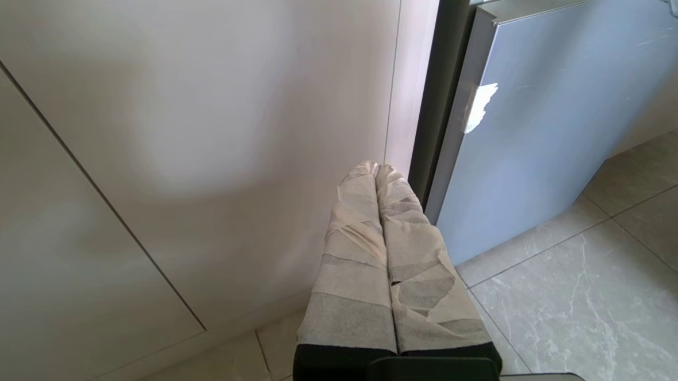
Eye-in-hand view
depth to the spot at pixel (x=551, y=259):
112.2 centimeters.
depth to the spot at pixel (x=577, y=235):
117.3 centimeters.
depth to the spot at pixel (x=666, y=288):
105.9 centimeters.
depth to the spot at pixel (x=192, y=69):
40.2 centimeters.
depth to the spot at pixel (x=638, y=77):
77.2 centimeters.
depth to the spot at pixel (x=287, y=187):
61.9 centimeters.
